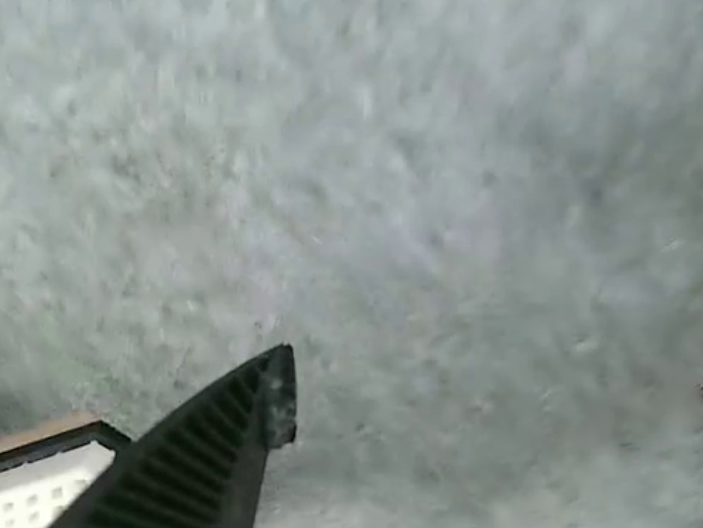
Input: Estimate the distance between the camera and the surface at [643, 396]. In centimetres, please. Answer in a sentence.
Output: I'd estimate 22.8 centimeters.
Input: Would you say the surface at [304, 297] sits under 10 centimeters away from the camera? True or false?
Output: False.
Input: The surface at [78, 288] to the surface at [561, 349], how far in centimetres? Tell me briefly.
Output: Around 16.6 centimeters, point to point.
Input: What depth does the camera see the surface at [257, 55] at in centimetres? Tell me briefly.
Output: 18.1 centimeters, roughly.
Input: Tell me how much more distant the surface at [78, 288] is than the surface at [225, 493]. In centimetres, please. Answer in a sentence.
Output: It's 12.1 centimeters farther away.
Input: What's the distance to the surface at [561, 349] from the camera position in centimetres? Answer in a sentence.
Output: Its depth is about 22.1 centimeters.
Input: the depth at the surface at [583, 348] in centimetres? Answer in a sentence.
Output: The depth is 22.0 centimeters.
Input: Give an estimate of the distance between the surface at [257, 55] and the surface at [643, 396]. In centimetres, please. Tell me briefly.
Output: 17.5 centimeters or so.
